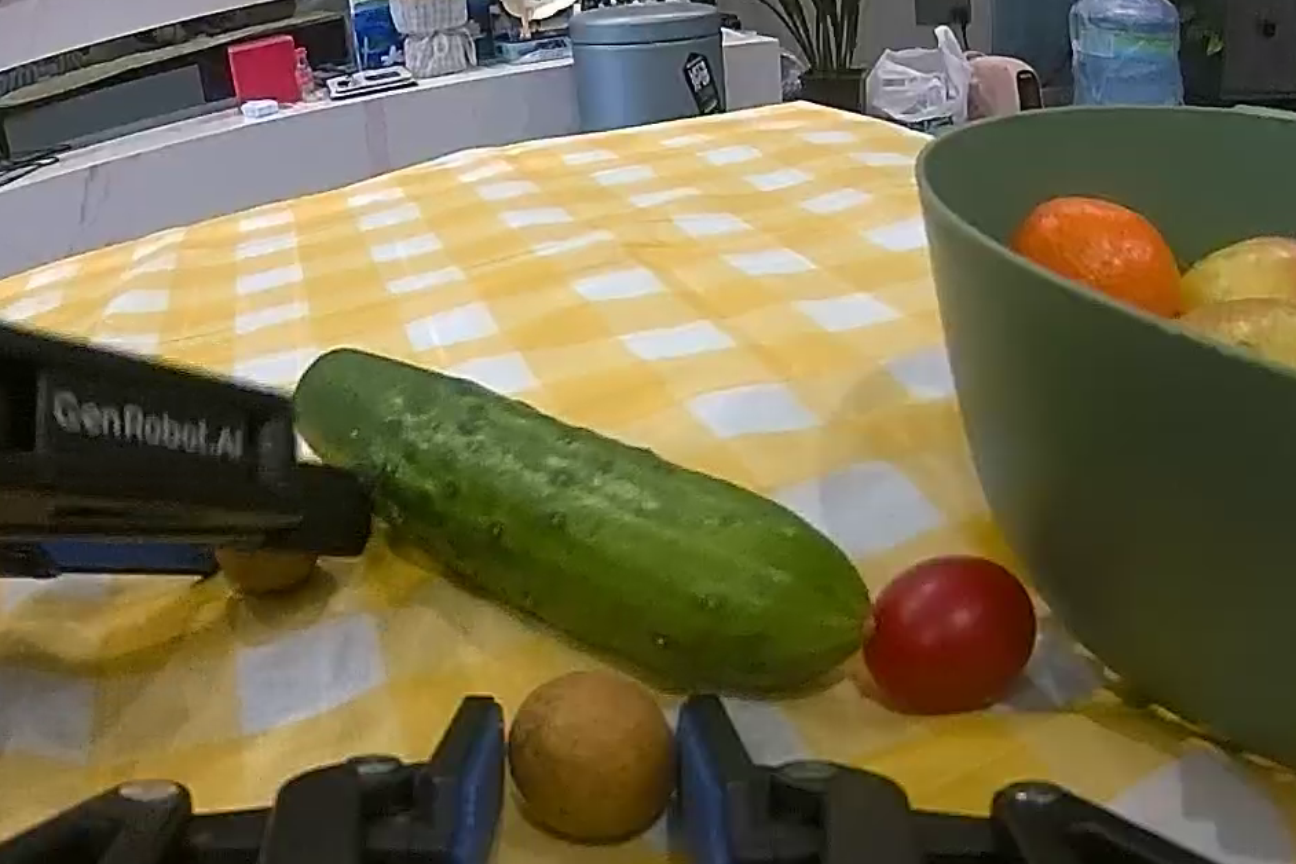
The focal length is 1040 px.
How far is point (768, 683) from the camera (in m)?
0.165
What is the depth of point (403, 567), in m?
0.225
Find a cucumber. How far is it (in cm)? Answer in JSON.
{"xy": [585, 520], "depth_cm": 17.6}
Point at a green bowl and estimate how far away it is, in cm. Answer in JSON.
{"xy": [1229, 545], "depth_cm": 11.5}
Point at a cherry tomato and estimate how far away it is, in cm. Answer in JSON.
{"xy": [949, 634], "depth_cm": 15.8}
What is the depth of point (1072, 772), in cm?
14.8
